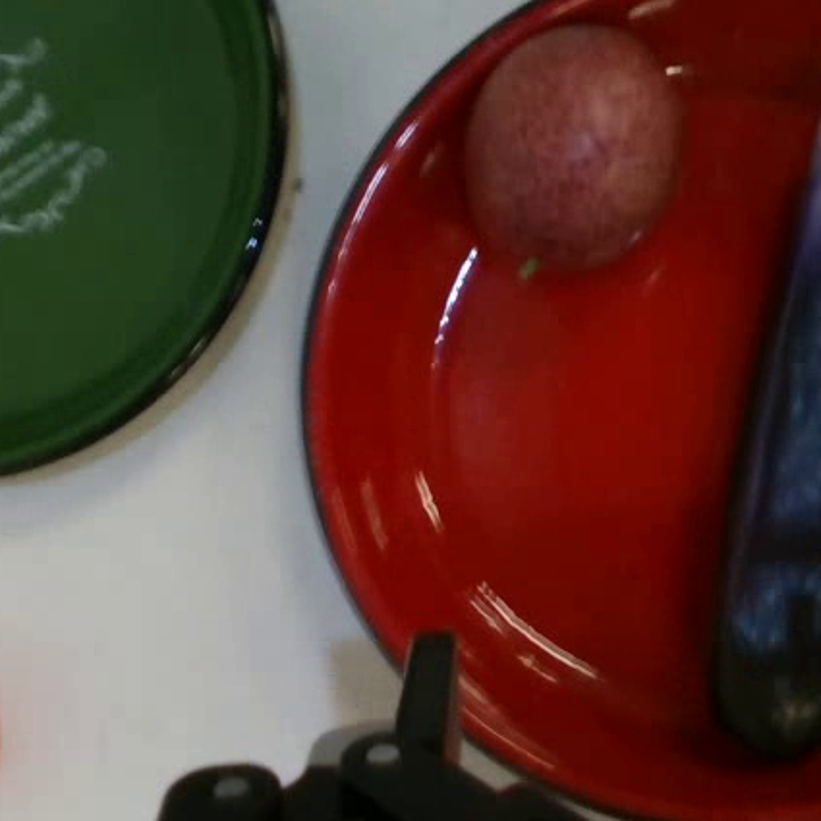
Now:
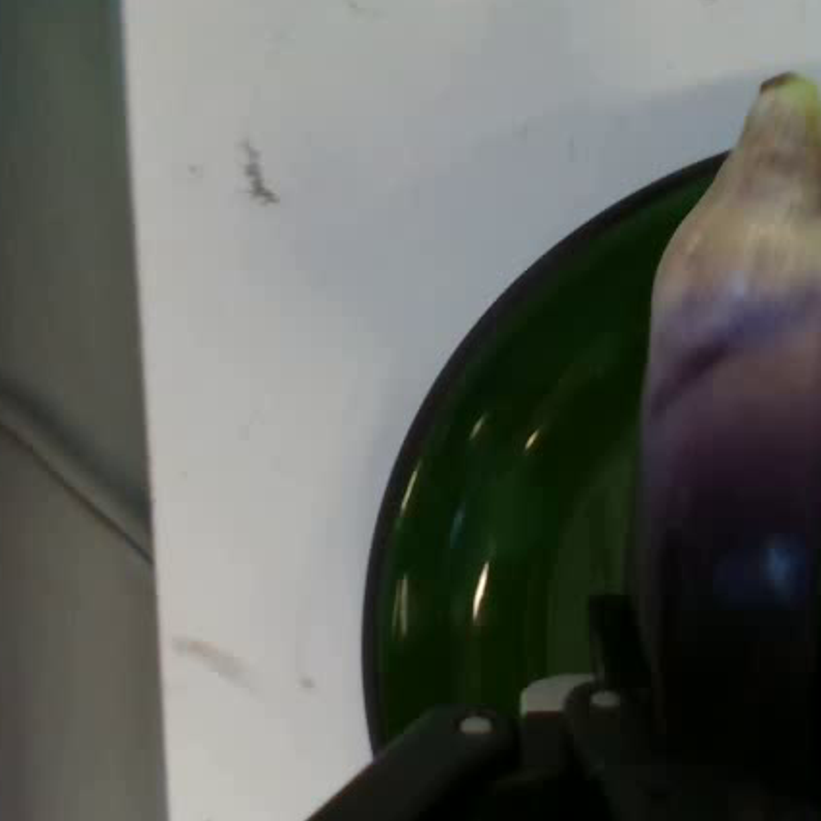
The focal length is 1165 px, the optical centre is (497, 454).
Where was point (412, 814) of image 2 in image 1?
on the gripper
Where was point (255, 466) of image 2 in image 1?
out of view
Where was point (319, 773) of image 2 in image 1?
out of view
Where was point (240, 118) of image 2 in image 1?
out of view
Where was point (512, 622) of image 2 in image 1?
out of view
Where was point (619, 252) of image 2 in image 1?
out of view
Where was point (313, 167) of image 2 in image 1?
out of view
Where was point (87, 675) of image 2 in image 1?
out of view
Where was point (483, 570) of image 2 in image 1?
out of view
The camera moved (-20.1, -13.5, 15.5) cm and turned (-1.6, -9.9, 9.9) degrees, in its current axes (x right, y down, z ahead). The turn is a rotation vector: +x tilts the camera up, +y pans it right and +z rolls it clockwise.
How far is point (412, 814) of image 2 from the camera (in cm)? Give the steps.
Match in image 1: it moves with the camera, so can't triangulate
Estimated depth ≈ 11.6 cm
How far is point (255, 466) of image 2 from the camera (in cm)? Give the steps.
Match in image 1: out of view, so can't triangulate
Estimated depth ≈ 31.7 cm
